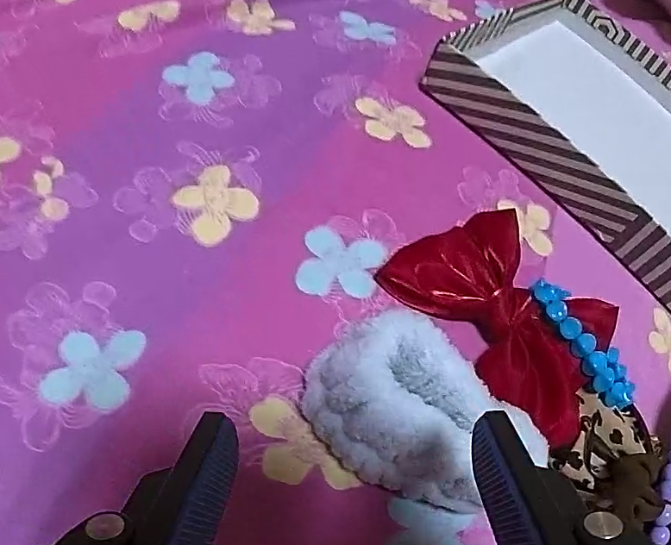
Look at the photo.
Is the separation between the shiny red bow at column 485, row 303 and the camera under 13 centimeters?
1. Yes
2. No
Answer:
2
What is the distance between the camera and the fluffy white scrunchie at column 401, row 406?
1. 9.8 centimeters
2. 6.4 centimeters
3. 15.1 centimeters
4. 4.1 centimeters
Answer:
3
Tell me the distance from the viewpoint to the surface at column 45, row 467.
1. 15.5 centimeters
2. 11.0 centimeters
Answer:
1
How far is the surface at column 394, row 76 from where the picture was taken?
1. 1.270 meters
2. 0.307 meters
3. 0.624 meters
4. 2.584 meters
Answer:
2
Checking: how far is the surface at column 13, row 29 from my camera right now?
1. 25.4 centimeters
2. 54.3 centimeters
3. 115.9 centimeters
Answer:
1
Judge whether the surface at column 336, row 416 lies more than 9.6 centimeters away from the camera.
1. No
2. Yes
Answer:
2
